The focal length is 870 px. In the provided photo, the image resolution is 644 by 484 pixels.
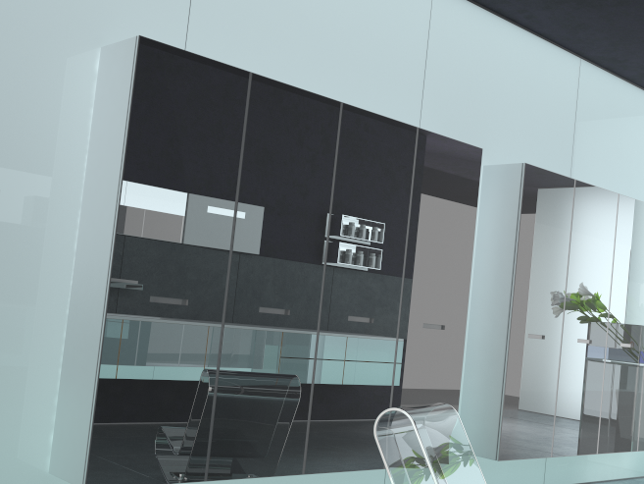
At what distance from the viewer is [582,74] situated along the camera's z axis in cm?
769

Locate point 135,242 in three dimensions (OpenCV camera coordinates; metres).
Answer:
(-0.92, 0.01, 4.33)

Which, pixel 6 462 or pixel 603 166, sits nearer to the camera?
pixel 6 462

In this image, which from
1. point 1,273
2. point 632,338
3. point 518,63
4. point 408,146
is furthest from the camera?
point 632,338

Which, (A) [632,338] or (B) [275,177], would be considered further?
(A) [632,338]

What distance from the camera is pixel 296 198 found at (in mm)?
5000

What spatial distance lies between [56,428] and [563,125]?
16.4ft

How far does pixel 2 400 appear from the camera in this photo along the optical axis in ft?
14.1

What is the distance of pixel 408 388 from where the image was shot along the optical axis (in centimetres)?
564

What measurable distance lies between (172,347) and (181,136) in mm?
1075

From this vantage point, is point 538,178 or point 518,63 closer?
point 538,178

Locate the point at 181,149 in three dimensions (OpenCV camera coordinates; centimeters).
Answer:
(-72, -47, 449)

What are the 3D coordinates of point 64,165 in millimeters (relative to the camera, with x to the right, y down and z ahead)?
(-1316, -390, 4498)

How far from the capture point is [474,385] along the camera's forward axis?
6.54 meters

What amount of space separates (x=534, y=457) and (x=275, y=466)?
256cm

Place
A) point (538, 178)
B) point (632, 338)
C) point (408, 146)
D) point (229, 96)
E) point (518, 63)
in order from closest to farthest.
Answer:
point (229, 96) → point (408, 146) → point (538, 178) → point (518, 63) → point (632, 338)

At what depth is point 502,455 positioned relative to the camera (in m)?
6.32

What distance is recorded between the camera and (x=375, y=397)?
545 centimetres

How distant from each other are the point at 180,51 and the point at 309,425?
2228 mm

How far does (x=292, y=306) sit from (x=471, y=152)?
1.89 m

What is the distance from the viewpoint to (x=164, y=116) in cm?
442

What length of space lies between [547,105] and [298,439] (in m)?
3.85

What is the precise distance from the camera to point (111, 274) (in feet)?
13.9
